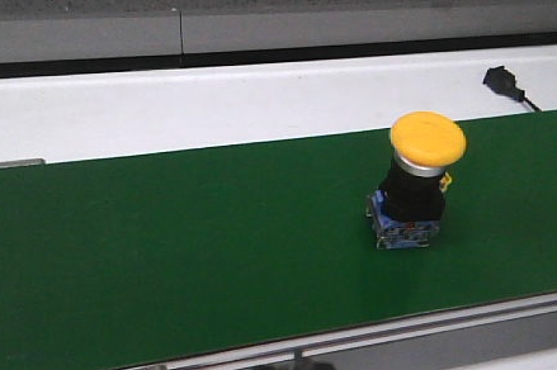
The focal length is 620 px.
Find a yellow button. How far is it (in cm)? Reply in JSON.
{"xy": [428, 138], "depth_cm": 30.4}
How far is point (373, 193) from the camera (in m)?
0.39
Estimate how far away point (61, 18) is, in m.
0.50
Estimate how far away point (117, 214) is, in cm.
35.9
